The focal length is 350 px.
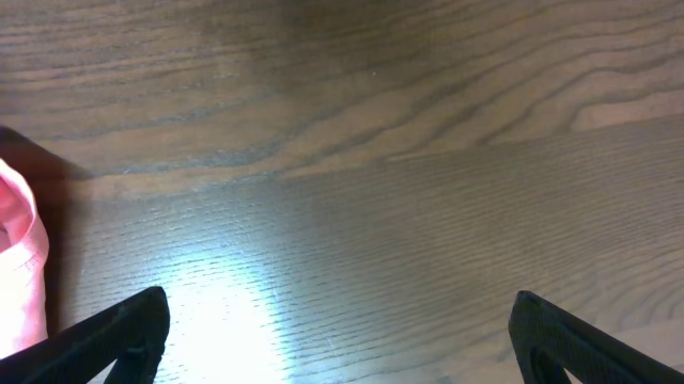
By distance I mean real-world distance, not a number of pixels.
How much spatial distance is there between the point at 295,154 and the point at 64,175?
0.144 metres

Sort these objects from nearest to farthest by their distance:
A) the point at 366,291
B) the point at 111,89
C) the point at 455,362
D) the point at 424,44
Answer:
the point at 111,89 → the point at 424,44 → the point at 366,291 → the point at 455,362

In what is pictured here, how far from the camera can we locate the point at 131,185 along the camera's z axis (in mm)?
221

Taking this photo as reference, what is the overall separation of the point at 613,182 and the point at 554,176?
0.182 ft

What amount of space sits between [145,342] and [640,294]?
37.6cm

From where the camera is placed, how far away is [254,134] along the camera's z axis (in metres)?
0.228

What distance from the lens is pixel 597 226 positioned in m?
0.279

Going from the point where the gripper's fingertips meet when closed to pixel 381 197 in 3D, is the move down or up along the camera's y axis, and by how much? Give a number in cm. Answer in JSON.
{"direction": "up", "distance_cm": 3.0}

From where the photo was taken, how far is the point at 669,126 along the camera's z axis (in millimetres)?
275

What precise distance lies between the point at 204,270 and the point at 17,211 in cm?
11.1

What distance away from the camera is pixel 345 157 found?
0.784 ft

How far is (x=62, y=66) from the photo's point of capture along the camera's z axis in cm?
20.5

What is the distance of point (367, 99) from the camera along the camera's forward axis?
235 millimetres

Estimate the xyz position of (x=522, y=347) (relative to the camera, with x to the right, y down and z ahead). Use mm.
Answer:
(48, 41, 90)

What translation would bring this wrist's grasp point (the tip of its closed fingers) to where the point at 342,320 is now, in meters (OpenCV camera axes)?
(0.003, 0.062, 0.161)

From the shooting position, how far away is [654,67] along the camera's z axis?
265mm

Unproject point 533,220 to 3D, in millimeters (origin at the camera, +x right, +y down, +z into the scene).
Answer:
(152, 23, 269)

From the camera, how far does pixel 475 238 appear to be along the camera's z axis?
263mm

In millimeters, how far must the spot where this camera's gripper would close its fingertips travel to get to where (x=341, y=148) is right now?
156

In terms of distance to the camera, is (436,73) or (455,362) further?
(455,362)

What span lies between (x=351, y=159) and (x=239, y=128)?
77mm

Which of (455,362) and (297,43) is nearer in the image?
(297,43)

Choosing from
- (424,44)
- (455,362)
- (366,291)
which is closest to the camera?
(424,44)

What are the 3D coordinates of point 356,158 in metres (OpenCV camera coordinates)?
(0.012, -0.022, 0.240)

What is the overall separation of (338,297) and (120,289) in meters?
0.148

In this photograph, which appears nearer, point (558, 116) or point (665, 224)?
point (558, 116)

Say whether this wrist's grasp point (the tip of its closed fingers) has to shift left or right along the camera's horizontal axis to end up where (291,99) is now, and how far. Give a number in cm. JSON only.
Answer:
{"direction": "left", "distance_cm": 3.1}
